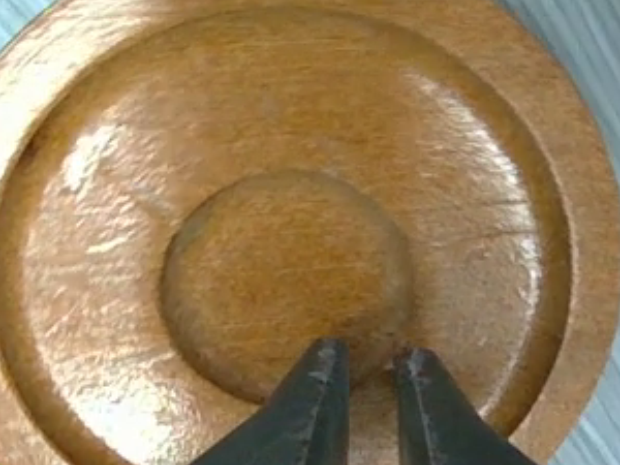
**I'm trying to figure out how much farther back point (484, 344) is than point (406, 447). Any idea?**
about 2.9 cm

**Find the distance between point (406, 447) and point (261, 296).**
about 3.7 cm

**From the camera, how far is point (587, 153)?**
about 13.8 cm

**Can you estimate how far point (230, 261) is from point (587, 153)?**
about 5.9 cm

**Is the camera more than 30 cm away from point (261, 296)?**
no

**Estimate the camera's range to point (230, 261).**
about 14.3 cm

